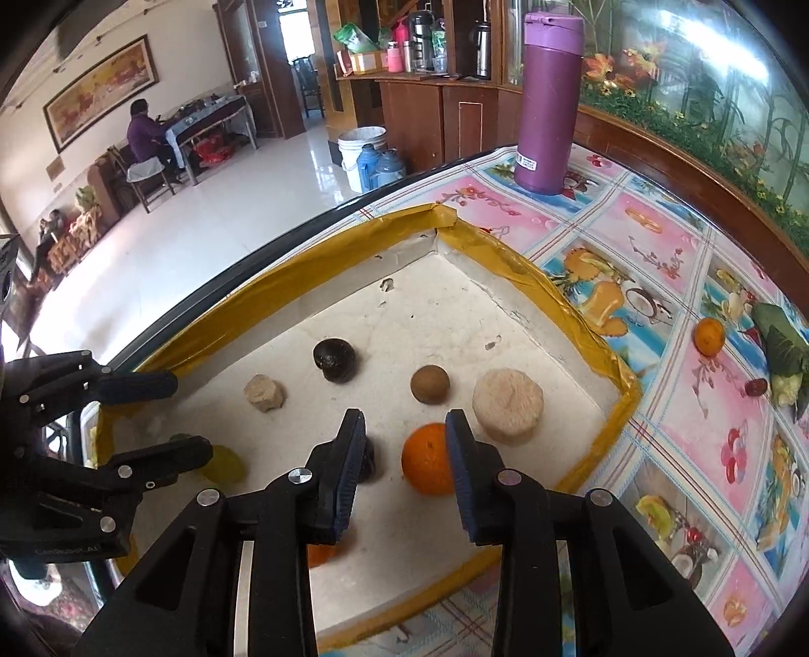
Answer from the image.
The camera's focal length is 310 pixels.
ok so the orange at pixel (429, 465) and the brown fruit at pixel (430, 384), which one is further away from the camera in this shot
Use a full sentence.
Comparing the brown fruit at pixel (430, 384) and the orange at pixel (429, 465), the more distant object is the brown fruit.
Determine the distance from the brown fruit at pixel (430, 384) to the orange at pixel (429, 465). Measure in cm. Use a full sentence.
The estimated distance from the orange at pixel (429, 465) to the brown fruit at pixel (430, 384) is 4.5 centimetres.
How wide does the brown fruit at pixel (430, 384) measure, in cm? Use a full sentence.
The brown fruit at pixel (430, 384) has a width of 2.2 centimetres.
